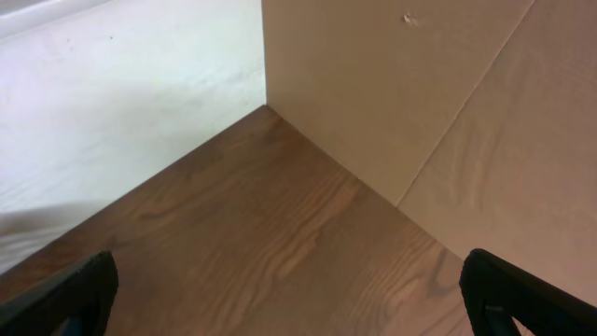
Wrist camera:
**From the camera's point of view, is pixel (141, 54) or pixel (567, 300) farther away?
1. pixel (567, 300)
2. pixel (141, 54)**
2.

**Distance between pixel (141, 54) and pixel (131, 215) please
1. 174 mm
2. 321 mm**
2.

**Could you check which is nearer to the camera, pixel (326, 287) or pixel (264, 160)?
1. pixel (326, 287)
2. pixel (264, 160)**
1.

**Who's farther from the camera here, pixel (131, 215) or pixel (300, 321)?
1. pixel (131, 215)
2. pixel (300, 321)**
1.

